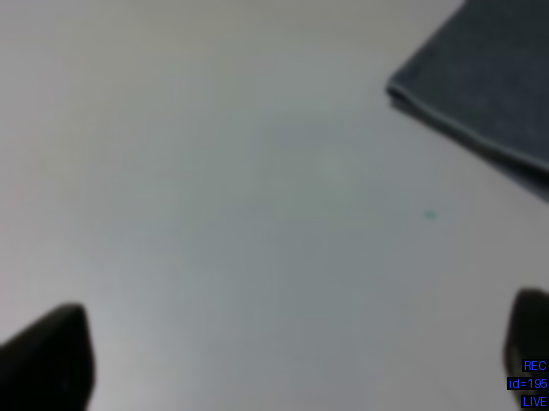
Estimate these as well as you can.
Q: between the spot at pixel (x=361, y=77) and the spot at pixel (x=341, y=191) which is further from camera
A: the spot at pixel (x=361, y=77)
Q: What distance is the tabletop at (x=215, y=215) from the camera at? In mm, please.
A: 405 millimetres
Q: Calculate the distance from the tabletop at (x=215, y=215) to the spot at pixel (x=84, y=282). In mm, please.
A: 106 millimetres
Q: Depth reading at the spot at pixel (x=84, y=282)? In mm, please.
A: 373 millimetres
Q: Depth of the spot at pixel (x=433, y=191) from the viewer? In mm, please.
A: 424 millimetres
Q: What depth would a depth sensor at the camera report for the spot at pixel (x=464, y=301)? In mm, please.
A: 376 millimetres
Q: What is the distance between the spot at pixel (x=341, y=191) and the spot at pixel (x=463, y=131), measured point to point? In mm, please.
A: 114 millimetres
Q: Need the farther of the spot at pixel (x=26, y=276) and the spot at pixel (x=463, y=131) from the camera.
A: the spot at pixel (x=463, y=131)
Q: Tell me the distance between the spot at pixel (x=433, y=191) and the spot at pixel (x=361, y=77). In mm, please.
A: 133 millimetres
